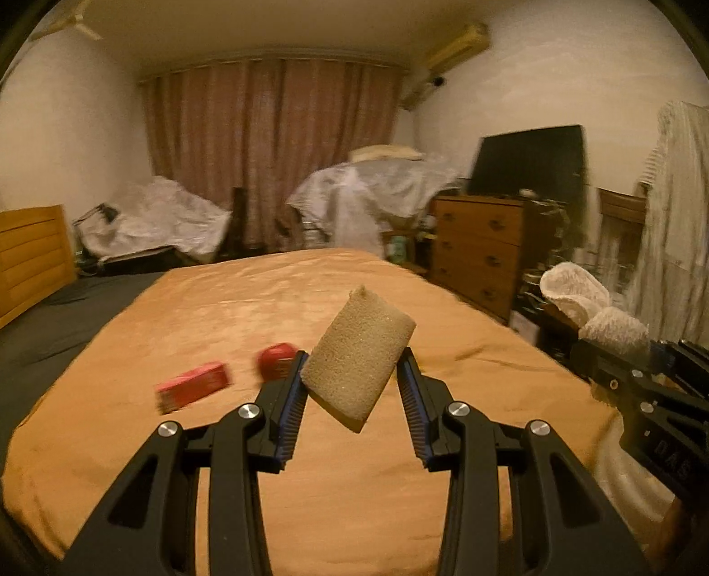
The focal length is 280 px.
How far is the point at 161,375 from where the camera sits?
434mm

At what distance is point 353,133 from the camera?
100.33 inches

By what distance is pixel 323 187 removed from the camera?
225.1 centimetres

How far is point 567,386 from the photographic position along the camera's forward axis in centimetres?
34.6

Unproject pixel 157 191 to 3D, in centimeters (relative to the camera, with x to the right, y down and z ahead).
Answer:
(-171.6, -84.8, 186.7)

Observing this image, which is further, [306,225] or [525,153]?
[306,225]

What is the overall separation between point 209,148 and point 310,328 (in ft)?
8.074

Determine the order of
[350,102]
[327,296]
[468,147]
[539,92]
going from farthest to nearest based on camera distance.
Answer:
[350,102]
[468,147]
[539,92]
[327,296]

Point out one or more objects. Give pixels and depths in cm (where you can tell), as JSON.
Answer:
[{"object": "red round can", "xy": [275, 358], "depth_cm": 40.9}, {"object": "cloth", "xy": [593, 309]}, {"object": "tan sponge", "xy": [358, 350], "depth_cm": 11.0}, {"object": "orange bedspread", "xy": [308, 481], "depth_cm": 25.7}, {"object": "red box", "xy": [192, 387], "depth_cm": 37.2}]

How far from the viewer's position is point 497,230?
1266 millimetres

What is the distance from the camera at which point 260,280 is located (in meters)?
1.042

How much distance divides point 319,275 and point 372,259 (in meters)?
0.297

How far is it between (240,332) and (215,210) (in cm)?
208.6

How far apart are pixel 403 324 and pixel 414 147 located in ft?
10.238

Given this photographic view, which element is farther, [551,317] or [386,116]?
[386,116]

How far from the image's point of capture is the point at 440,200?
5.773 ft

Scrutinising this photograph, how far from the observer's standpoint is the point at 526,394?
35.5 cm

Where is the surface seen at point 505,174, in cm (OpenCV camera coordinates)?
(94.1, -71.2, 145.1)
